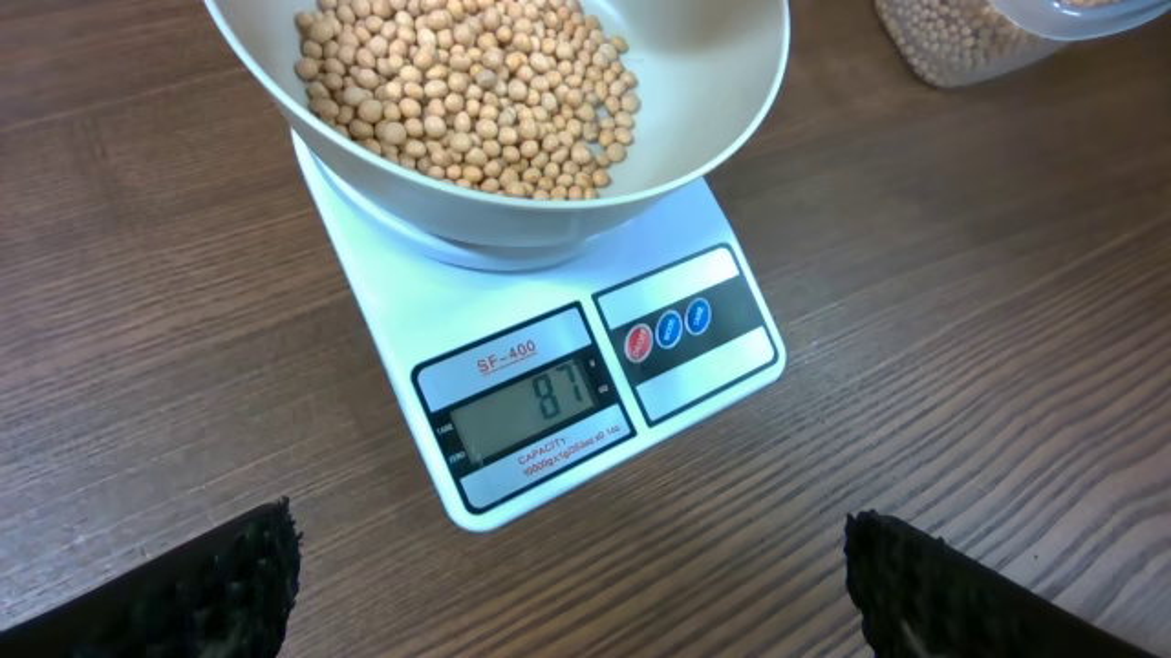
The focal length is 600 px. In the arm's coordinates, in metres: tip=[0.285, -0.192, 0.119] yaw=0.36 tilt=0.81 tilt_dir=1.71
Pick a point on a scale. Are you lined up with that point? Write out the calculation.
Scale: pixel (396, 313)
Spot straight below the gripper: (500, 533)
Error right in the image ≈ -0.043 m
Error up in the image ≈ 0.072 m
Image right, in the arm's axes = (cos(yaw), sin(yaw)) = (cos(0.36), sin(0.36)) = (0.936, 0.352)
Image up, in the arm's axes = (-sin(yaw), cos(yaw)) = (-0.352, 0.936)
Move = error right × image right + error up × image up = -0.043 × (0.936, 0.352) + 0.072 × (-0.352, 0.936) = (-0.066, 0.052) m
Goal = tip + move = (0.285, -0.192) + (-0.066, 0.052) = (0.219, -0.140) m
Distance to move = √((-0.066)² + 0.052²) = 0.084 m
Lined up (within 0.02 m)? 0.084 ≥ 0.02, so no
